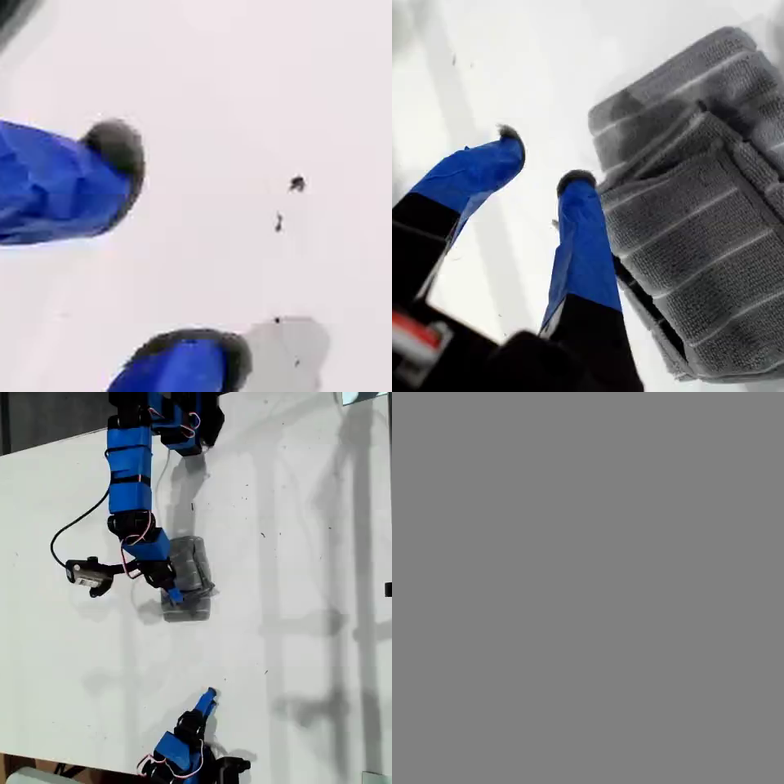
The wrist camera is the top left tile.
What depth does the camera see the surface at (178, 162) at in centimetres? 19.8cm
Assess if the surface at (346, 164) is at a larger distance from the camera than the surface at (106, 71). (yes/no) no
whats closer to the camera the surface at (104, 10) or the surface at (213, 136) the surface at (213, 136)
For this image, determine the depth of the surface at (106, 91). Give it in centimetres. 22.7cm
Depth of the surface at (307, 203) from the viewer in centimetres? 16.9cm
